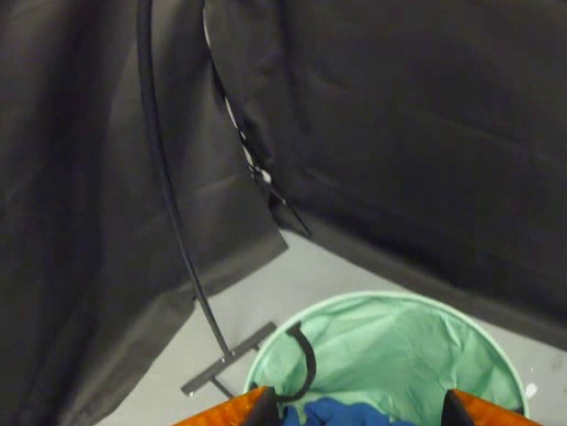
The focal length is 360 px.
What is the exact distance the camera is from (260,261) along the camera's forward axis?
0.884 metres

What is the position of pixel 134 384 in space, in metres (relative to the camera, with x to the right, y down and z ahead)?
(-0.390, 0.442, 0.701)

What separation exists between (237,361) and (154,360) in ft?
0.763

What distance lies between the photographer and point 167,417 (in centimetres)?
61.5

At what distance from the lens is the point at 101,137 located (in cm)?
65.1

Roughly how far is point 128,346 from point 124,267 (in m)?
0.212

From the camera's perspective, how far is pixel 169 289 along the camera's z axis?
0.811 meters

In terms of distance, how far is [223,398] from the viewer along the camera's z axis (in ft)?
2.066

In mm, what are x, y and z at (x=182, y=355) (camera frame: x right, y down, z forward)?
(-253, 360, 736)

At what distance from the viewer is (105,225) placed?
687 mm

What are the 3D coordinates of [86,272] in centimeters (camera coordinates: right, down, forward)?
(-43.7, 12.8, 66.6)

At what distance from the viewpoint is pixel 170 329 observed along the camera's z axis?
78.3 cm

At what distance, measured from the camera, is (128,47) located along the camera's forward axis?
0.622 metres

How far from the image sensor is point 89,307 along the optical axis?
67.6cm
